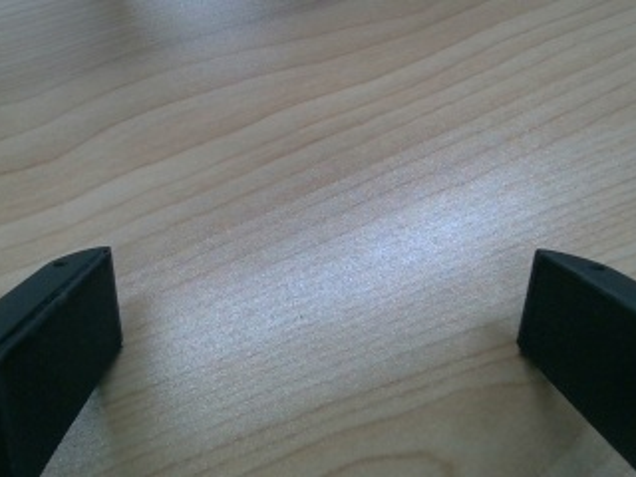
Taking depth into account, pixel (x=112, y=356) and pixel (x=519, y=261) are 10.0 centimetres apart.
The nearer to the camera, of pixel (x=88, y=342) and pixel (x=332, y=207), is pixel (x=88, y=342).
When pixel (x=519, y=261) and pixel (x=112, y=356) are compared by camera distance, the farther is pixel (x=519, y=261).
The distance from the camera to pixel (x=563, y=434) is 9.5 centimetres.
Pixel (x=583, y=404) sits 7.9 centimetres from the camera.
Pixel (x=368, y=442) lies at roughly 9.1 centimetres from the camera.
